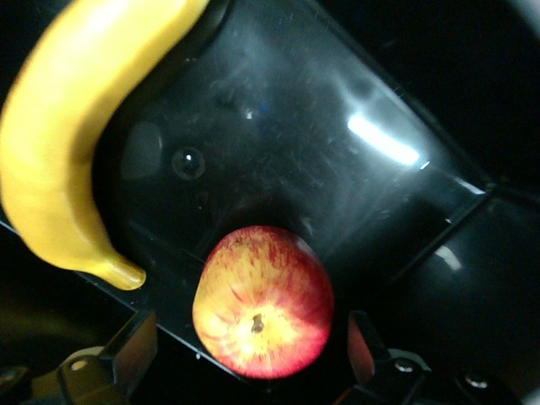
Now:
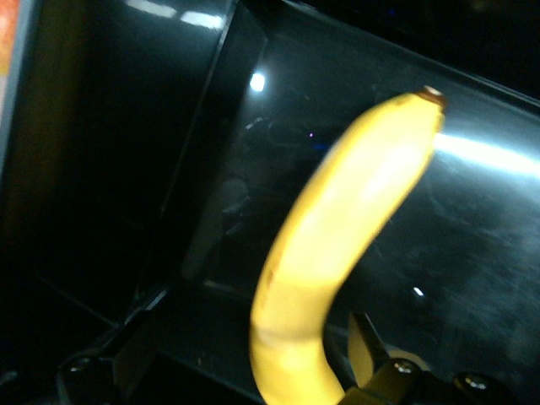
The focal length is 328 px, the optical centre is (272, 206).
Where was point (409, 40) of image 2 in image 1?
out of view
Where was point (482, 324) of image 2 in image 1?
[236, 198]
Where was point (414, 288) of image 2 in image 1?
[185, 153]
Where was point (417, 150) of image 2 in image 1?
out of view
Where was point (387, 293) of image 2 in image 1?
[161, 153]
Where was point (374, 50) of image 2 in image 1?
out of view
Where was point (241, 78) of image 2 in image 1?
out of view
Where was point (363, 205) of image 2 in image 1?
[104, 18]
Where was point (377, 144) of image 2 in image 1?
out of view
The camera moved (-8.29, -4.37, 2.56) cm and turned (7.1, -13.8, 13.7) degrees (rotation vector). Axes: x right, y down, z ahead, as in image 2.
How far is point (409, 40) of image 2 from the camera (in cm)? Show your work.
Same point in image 1: out of view, so can't triangulate
Estimated depth ≈ 14.5 cm
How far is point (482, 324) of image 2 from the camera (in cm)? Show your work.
Same point in image 1: (236, 198)
Lens distortion: small
With the camera's turn undone = (236, 198) rotated by (-7.1, 13.8, -13.7) degrees = (319, 238)
Shift in x = 319 − 482 = -163 px
Pixels from centre = 319 − 272 = 47 px
Depth = (focal length × move right − pixels from centre × move ahead) / shift = (328 × (-8.29) − 47 × 2.56) / (-163) = (-2719.12 − 120.32) / (-163) = -2839.44 / (-163) = 17.4 cm
